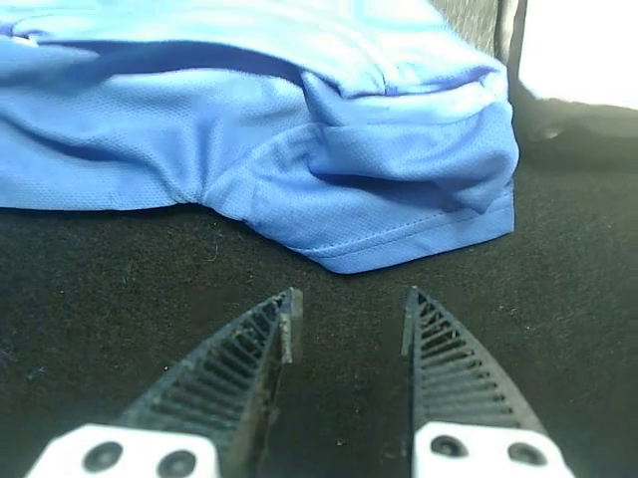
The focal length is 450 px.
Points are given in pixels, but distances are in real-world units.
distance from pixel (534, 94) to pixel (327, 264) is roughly 112 mm
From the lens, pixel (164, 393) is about 91 mm away.
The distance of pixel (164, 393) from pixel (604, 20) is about 210 mm.
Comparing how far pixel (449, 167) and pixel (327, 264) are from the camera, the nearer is pixel (449, 167).
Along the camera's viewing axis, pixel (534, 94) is 184 mm out.
